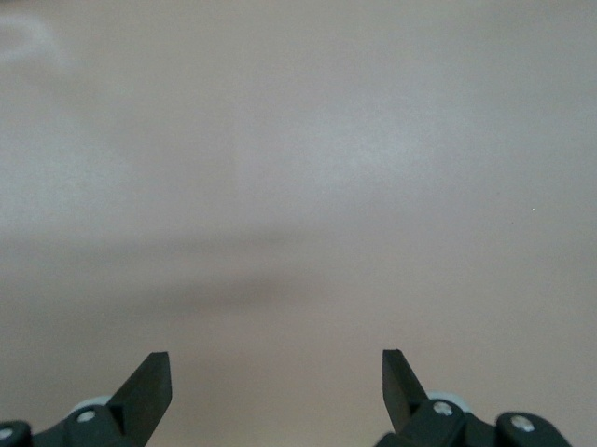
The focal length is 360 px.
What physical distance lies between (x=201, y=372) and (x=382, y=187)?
0.467 m

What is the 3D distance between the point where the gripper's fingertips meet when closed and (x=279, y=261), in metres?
0.469

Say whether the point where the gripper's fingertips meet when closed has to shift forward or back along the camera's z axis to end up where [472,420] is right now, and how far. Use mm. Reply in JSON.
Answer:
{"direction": "back", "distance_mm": 60}

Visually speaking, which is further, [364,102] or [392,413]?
[364,102]

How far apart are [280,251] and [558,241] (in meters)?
0.477

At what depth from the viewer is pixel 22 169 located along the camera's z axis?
24.67 inches

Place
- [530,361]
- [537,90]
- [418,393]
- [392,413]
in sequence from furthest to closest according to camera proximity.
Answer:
[530,361], [537,90], [392,413], [418,393]

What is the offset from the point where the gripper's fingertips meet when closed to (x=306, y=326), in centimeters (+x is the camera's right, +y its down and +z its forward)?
(2.1, 12.1, 48.0)

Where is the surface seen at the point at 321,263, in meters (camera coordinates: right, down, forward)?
(0.036, 0.066, 0.630)

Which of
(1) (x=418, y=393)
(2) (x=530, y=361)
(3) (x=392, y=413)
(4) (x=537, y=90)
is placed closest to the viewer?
(1) (x=418, y=393)

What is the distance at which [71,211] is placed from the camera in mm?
633

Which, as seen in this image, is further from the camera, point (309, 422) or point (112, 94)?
point (309, 422)

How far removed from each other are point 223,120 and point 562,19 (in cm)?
56.9

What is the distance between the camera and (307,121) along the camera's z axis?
0.602 meters

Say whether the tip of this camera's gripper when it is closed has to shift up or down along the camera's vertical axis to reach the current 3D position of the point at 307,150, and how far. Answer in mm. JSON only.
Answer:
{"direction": "up", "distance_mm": 185}

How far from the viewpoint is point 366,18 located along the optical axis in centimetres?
58.0

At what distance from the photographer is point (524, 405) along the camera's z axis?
648 mm

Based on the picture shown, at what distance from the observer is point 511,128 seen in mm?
593

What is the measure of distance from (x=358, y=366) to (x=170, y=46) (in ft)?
2.108

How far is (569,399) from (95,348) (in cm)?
86.7

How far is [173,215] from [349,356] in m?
0.400

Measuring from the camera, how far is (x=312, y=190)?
616 millimetres

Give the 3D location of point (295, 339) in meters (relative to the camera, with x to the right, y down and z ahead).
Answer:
(-0.010, 0.206, 0.647)

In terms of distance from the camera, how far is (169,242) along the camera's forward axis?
63.4 centimetres

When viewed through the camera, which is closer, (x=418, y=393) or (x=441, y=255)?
(x=418, y=393)

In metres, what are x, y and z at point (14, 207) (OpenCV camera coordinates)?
(-0.509, -0.032, 0.635)

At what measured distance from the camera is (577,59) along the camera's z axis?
0.577 m
